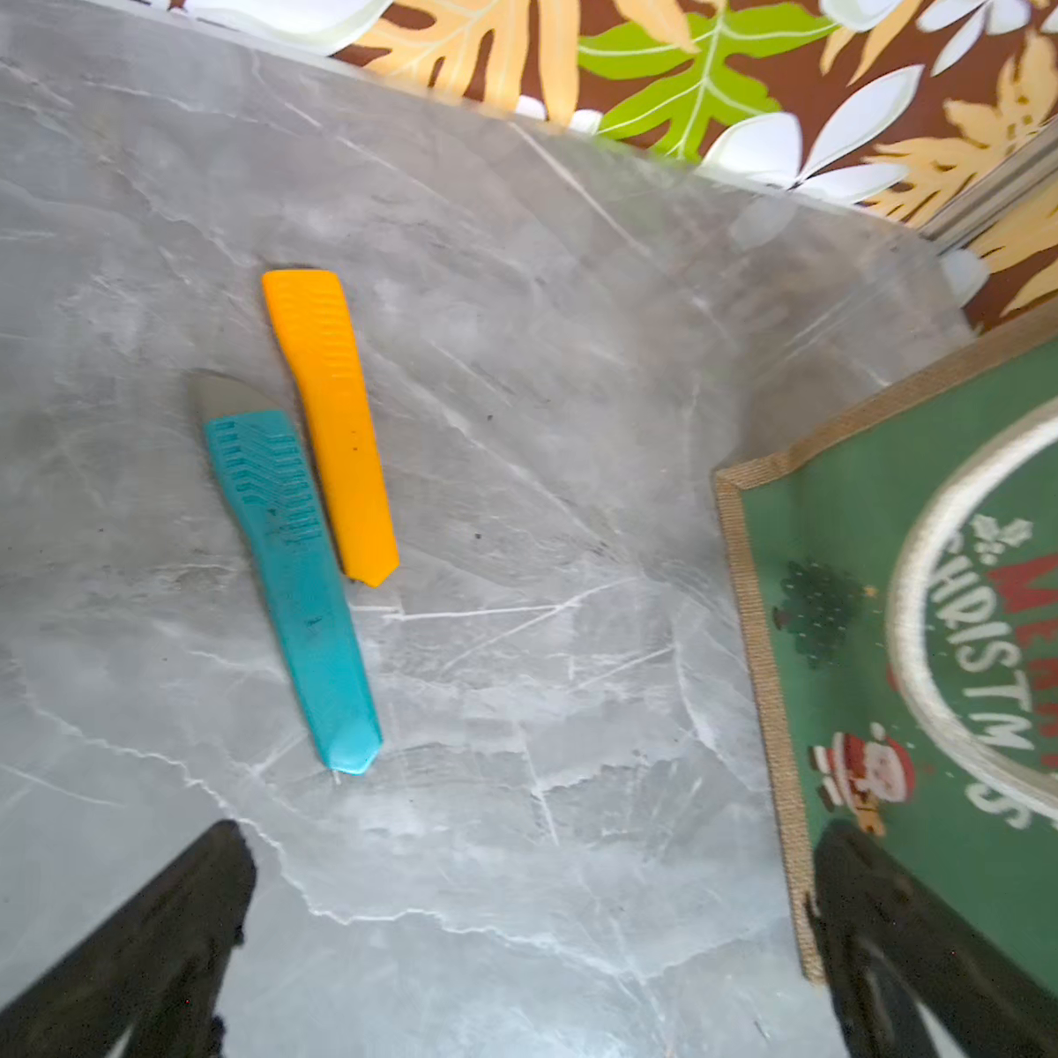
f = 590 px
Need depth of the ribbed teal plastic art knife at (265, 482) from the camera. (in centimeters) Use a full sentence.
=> The ribbed teal plastic art knife at (265, 482) has a depth from the camera of 23.7 cm.
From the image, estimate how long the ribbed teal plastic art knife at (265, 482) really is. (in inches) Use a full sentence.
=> The length of the ribbed teal plastic art knife at (265, 482) is about 6.4 in.
